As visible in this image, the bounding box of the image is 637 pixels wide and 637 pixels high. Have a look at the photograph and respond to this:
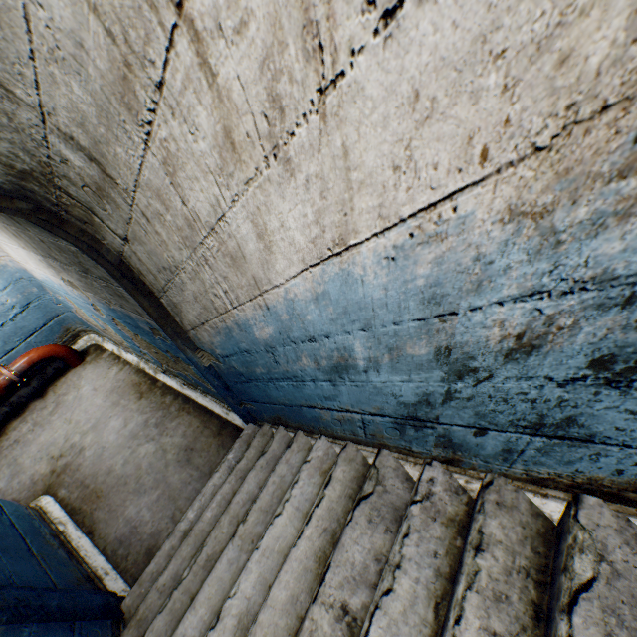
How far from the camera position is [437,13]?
0.42 metres

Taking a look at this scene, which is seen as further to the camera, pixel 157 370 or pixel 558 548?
pixel 157 370

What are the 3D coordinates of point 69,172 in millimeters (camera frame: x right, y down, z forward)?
(-888, -519, 1134)

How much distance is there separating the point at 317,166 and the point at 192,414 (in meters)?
3.64

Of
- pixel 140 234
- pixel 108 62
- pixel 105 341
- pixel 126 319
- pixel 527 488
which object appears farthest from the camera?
pixel 105 341

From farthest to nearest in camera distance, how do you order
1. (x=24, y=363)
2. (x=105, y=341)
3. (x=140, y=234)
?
(x=105, y=341) → (x=24, y=363) → (x=140, y=234)

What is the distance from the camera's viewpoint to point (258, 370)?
6.44ft

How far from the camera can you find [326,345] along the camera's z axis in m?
1.25

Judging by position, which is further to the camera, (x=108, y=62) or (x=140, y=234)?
(x=140, y=234)

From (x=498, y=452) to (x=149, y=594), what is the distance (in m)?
2.67

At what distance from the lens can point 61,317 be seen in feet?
14.8

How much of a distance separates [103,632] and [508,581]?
261 cm

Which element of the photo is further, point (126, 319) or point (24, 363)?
point (24, 363)

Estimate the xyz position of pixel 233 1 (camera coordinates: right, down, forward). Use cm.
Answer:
(-14, -52, 52)

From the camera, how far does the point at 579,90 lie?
1.32 ft

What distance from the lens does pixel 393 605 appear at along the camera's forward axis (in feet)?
4.03

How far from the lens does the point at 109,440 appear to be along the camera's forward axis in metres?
3.68

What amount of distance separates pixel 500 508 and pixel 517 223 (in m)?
1.17

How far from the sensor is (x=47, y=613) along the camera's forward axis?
6.20ft

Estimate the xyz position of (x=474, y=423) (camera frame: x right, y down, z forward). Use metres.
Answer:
(0.54, 0.37, 1.11)

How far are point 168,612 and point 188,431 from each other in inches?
66.6

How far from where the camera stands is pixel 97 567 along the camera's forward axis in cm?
274

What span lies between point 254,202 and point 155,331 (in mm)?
2174
